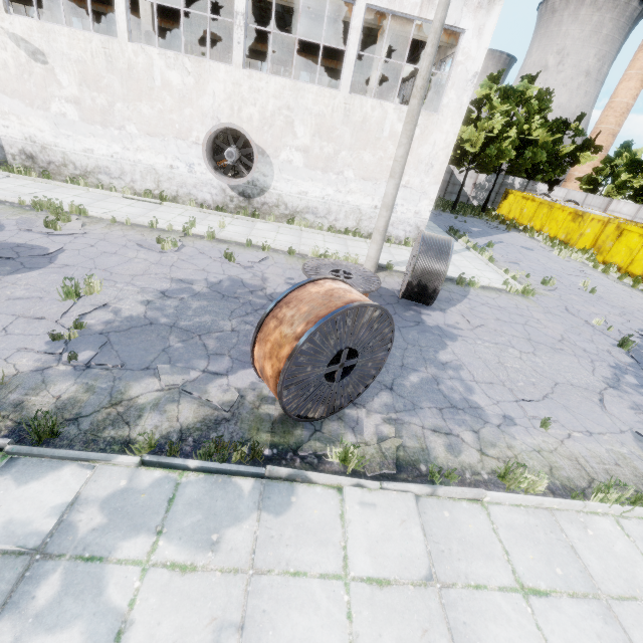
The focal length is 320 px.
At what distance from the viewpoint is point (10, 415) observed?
421cm

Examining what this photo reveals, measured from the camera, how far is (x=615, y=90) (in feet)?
202

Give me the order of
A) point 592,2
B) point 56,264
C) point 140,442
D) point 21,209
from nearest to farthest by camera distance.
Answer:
point 140,442 < point 56,264 < point 21,209 < point 592,2

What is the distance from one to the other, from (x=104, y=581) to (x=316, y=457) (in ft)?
8.31

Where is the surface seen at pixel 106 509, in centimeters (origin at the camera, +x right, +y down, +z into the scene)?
(-232, 204, 348)

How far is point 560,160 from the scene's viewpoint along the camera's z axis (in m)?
33.5

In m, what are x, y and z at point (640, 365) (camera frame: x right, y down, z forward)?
(9.01, 1.24, 9.09)

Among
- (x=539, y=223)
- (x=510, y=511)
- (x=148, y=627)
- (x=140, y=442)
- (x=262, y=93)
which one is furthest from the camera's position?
(x=539, y=223)

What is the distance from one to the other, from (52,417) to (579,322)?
1431 cm

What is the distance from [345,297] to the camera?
433 cm

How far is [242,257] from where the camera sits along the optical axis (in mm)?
10352

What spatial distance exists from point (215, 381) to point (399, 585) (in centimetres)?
375

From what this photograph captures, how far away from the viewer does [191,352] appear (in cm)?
596

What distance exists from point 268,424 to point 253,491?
3.48 feet

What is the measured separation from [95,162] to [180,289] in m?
10.2

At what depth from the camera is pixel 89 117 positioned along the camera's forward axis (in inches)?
503

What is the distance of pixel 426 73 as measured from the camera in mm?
8578

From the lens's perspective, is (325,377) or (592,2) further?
(592,2)

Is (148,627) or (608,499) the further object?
(608,499)

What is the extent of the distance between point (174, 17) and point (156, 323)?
30959 millimetres

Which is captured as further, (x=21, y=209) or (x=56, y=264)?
(x=21, y=209)

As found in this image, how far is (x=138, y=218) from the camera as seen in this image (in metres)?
11.8

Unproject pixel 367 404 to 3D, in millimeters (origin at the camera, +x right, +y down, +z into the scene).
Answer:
(803, 1455, 5645)
